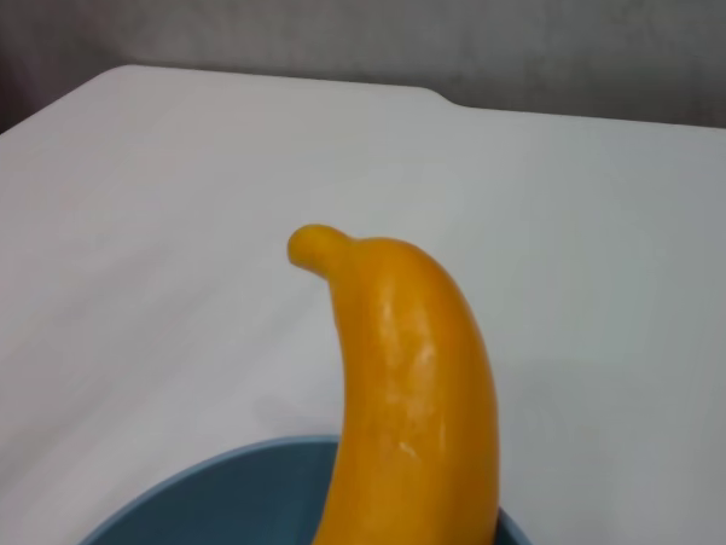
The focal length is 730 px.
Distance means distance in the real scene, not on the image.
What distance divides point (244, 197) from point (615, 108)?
265mm

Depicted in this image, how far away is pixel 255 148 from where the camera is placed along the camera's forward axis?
56.9 cm

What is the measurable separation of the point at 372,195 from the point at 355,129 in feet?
0.328

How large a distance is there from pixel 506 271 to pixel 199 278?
7.19 inches

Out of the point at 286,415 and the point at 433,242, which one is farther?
the point at 433,242

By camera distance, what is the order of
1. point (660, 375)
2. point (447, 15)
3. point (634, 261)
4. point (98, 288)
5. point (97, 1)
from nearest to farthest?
point (660, 375), point (634, 261), point (98, 288), point (447, 15), point (97, 1)

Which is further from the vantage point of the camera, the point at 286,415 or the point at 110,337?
the point at 110,337

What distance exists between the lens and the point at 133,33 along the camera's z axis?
76.7 cm

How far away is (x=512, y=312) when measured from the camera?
355mm

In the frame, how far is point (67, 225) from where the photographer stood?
535 mm

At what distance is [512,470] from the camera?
283mm

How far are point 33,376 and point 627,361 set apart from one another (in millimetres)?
303

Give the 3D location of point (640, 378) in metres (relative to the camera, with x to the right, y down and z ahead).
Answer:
(0.116, 0.044, 0.305)

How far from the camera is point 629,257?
14.47 inches

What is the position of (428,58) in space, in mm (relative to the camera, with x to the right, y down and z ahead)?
(51, -168, 573)

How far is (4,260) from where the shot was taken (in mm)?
513

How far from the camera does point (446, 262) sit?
0.399m

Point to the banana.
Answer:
(405, 378)
